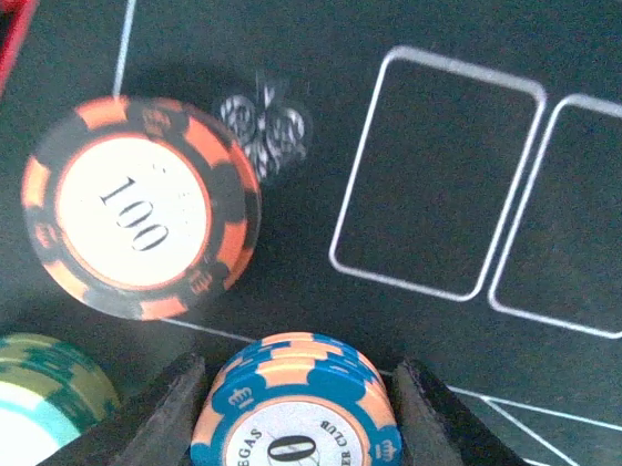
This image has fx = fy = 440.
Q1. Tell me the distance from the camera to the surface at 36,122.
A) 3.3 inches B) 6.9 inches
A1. A

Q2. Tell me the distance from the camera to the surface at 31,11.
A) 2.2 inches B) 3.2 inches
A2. B

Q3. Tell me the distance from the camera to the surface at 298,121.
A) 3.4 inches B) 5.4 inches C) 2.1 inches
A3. A

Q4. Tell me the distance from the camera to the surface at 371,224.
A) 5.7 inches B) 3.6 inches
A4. B

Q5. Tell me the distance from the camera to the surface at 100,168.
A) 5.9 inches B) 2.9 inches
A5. B

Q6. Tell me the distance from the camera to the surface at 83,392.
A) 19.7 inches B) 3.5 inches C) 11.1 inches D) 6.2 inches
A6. B

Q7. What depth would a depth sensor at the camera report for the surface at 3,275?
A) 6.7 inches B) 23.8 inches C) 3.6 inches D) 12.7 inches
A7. C

